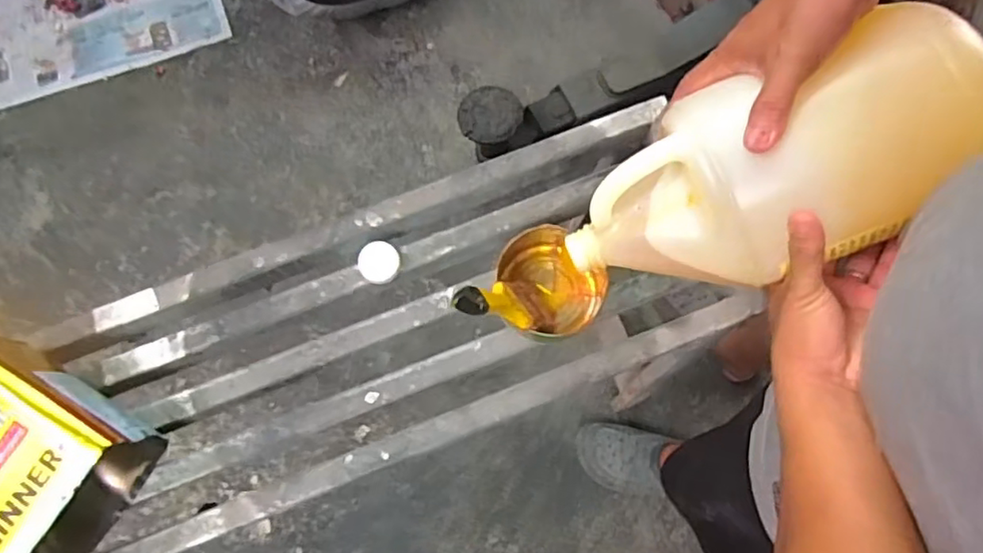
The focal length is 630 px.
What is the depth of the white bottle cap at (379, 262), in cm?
62.2
